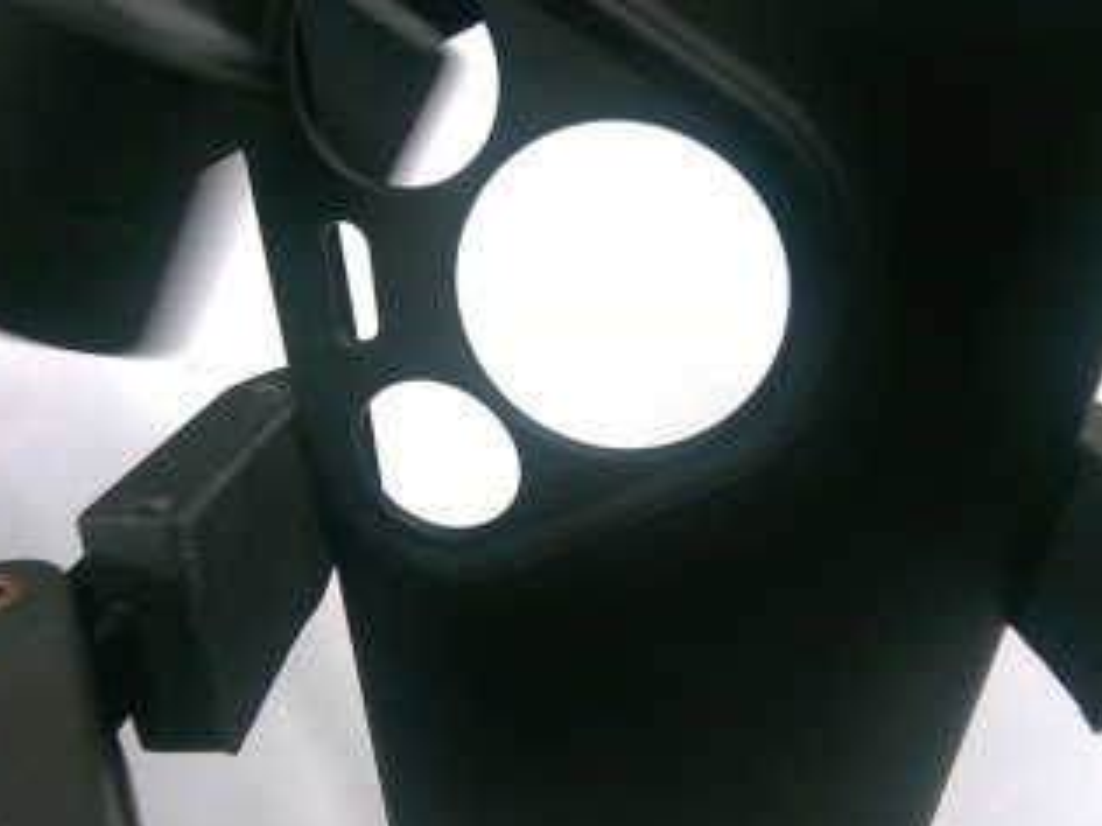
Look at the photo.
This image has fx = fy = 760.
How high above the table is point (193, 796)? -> It's 0.000 metres up.
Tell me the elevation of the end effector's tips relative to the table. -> The drop is 0.125 metres.
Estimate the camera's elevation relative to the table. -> The camera is at 0.217 metres.
